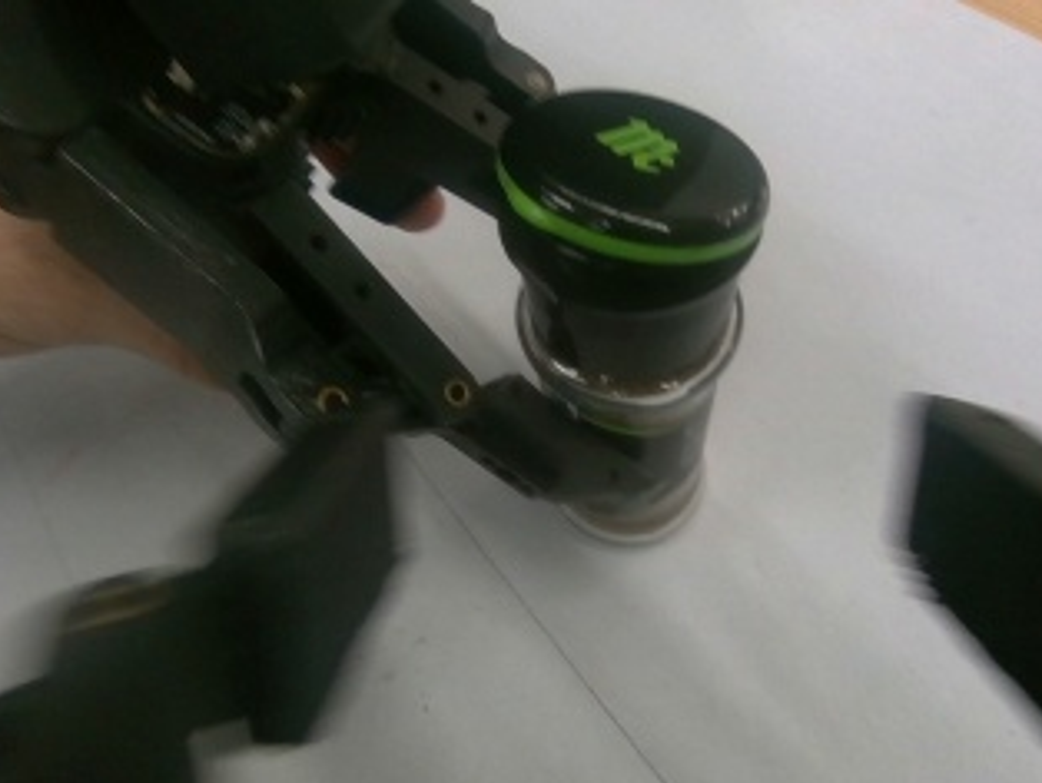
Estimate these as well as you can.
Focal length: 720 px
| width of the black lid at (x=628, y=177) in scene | 4 cm |
